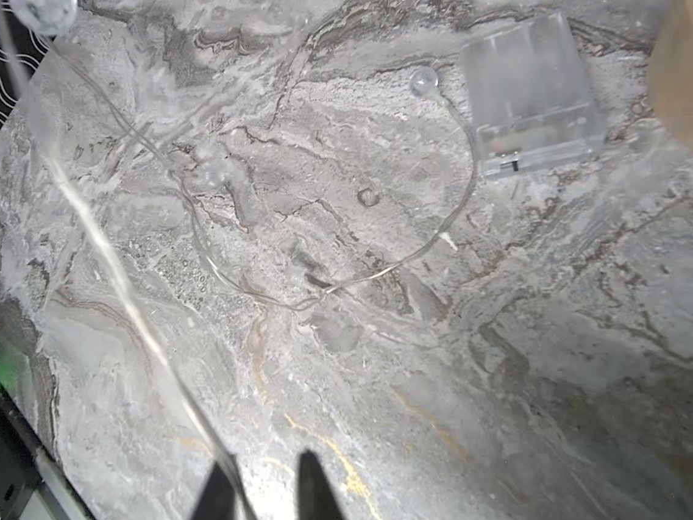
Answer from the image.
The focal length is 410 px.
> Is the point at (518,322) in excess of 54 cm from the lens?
no
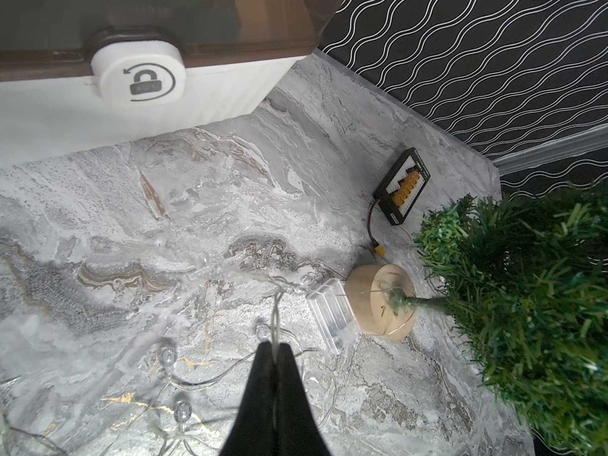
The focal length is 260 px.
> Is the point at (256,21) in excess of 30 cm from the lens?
no
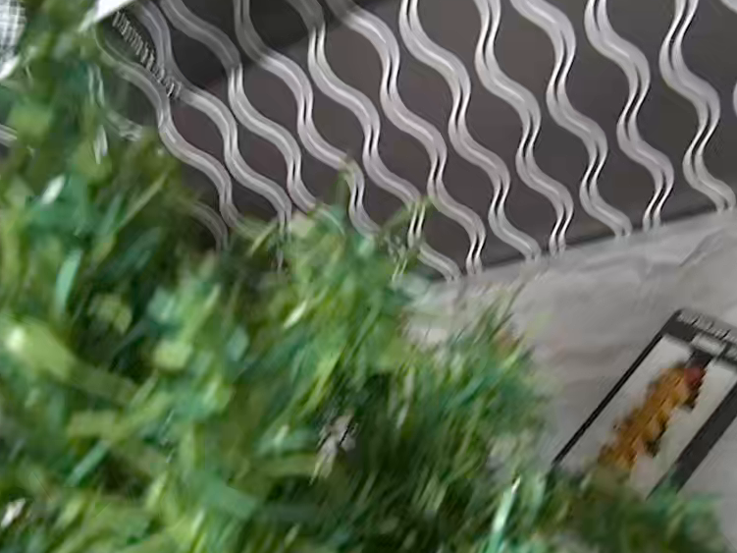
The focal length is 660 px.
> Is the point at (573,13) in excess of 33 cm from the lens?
yes
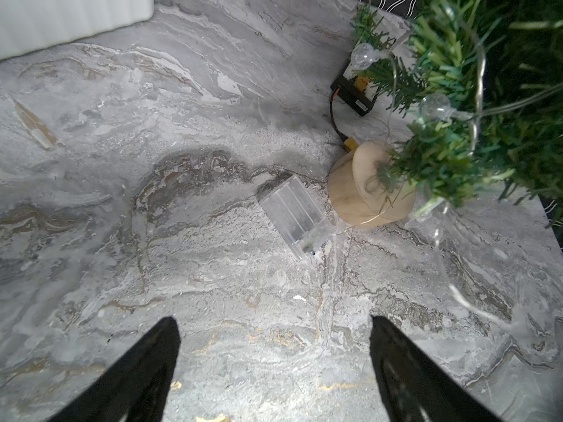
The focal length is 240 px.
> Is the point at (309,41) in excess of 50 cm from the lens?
no
